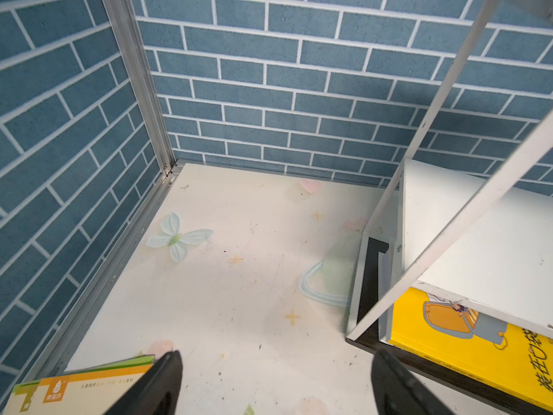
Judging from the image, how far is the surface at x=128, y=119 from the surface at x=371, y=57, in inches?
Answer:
19.0 inches.
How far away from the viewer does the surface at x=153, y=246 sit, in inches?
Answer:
16.6 inches.
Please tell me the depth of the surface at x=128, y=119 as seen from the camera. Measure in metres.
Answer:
0.484 metres.
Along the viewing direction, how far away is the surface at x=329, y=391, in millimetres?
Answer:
289 millimetres.
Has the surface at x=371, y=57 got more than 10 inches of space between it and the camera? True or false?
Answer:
True.
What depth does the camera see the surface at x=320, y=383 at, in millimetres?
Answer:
295 millimetres.
